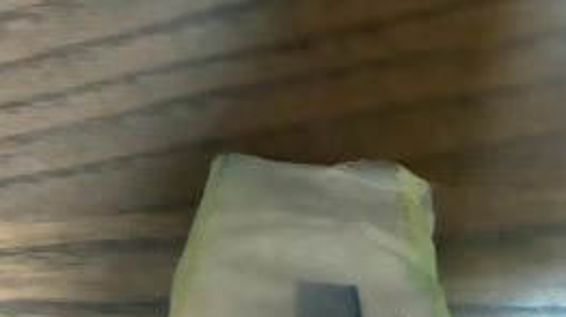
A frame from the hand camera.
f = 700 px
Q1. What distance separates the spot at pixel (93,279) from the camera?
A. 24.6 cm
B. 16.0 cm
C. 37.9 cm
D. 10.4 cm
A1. D.

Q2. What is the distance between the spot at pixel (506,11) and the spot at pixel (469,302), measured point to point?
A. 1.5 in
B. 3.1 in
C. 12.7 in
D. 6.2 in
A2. A.

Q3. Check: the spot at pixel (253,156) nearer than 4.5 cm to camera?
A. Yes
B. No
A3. B.

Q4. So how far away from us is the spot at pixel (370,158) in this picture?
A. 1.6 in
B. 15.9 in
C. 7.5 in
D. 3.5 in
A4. D.

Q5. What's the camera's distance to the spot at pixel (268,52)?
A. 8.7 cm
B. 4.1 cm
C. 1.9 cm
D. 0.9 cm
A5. A.

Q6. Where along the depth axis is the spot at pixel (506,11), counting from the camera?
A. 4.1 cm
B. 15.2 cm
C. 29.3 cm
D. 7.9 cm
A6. D.

